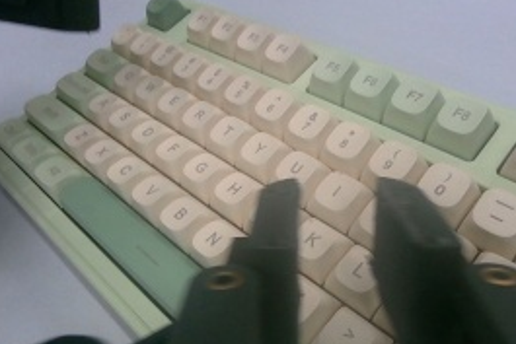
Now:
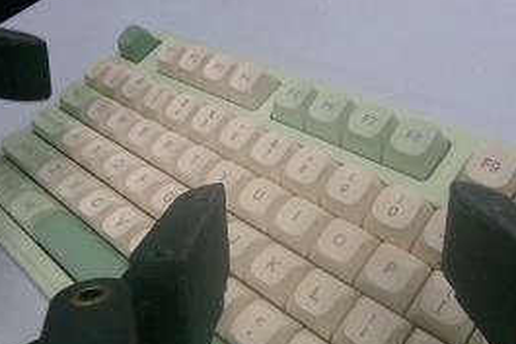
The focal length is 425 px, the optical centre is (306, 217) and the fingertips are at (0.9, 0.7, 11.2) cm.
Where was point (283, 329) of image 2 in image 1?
[323, 305]
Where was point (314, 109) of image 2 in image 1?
[355, 84]
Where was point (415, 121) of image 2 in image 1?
[463, 99]
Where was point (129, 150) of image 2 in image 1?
[157, 119]
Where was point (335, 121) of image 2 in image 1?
[378, 96]
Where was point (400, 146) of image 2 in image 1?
[447, 124]
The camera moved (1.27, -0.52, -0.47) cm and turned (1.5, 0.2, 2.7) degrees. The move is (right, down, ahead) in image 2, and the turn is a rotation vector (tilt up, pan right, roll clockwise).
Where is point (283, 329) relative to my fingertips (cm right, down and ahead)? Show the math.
Same point in image 1: (323, 305)
Lens distortion: small
With the camera's turn undone = (323, 305) rotated by (-1.5, -0.2, -2.7) degrees = (326, 316)
Parallax in x = 326 - 283 = 43 px
Pixels from centre = 326 - 306 = 20 px
Depth = (focal length × move right - pixels from centre × move ahead) / parallax = (425 × 1.27 - 20 × (-0.47)) / 43 = (539.75 - (-9.4)) / 43 = 549.15 / 43 = 12.8 cm
Right of the camera = (x - centre x) × depth / focal length = (283 - 306) × 12.8 / 425 = -0.7 cm
Down from the camera = (y - centre y) × depth / focal length = (329 - 217) × 12.8 / 425 = 3.4 cm
Offset = (right, down, depth) - fingertips = (-0.7, 3.4, 12.8) - (0.9, 0.7, 11.2) = (-1.6, 2.7, 1.6) cm
Is that point where the fingertips would close? no
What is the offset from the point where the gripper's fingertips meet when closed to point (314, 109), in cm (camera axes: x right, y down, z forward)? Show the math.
Same point in image 1: (355, 84)
Lens distortion: small
With the camera's turn undone = (355, 84) rotated by (-1.5, -0.2, -2.7) degrees = (347, 94)
Parallax in x = 347 - 314 = 33 px
Pixels from centre = 347 - 306 = 41 px
Depth = (focal length × move right - pixels from centre × move ahead) / parallax = (425 × 1.27 - 41 × (-0.47)) / 33 = (539.75 - (-19.27)) / 33 = 559.02 / 33 = 16.9 cm
Right of the camera = (x - centre x) × depth / focal length = (314 - 306) × 16.9 / 425 = 0.3 cm
Down from the camera = (y - centre y) × depth / focal length = (109 - 217) × 16.9 / 425 = -4.3 cm
Offset = (right, down, depth) - fingertips = (0.3, -4.3, 16.9) - (0.9, 0.7, 11.2) = (-0.6, -5.0, 5.7) cm
Is that point where the fingertips would close? no
